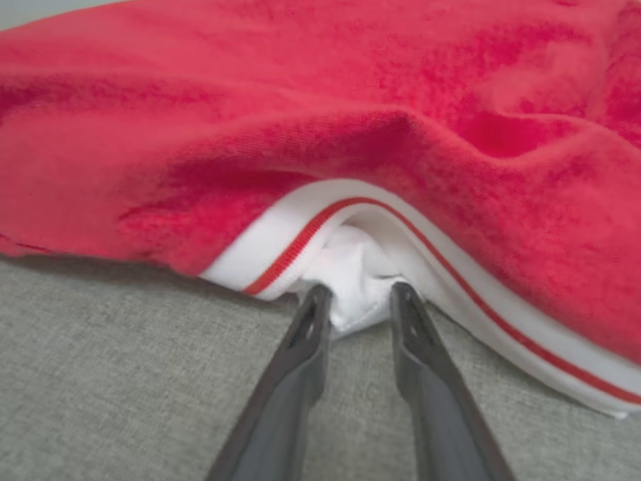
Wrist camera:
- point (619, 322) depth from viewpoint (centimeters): 6.9
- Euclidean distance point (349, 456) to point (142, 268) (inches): 3.4
